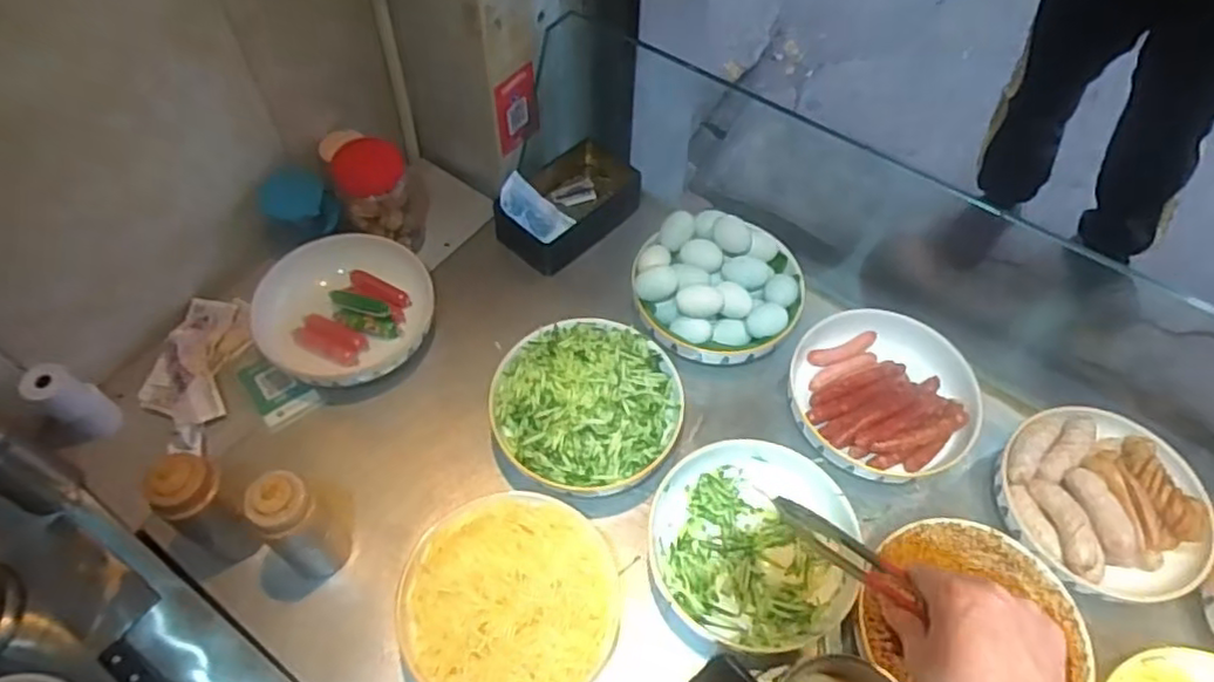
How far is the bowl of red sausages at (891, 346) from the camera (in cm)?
91.6
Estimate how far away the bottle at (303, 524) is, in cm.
75.0
